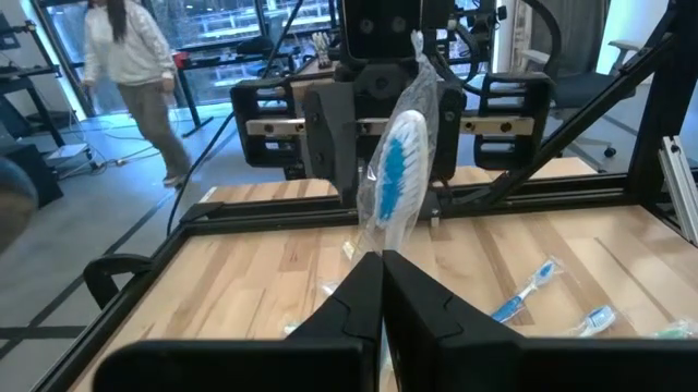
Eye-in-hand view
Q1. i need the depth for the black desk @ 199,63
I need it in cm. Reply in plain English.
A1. In camera coordinates, the black desk @ 199,63 has a depth of 398.0cm.

